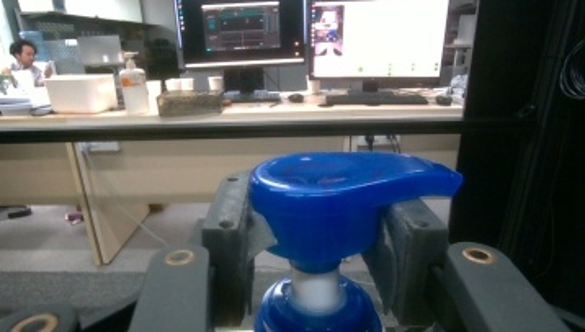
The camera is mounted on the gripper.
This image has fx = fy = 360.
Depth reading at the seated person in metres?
3.42
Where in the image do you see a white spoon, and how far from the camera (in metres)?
Not in view
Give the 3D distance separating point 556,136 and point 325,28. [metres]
0.97
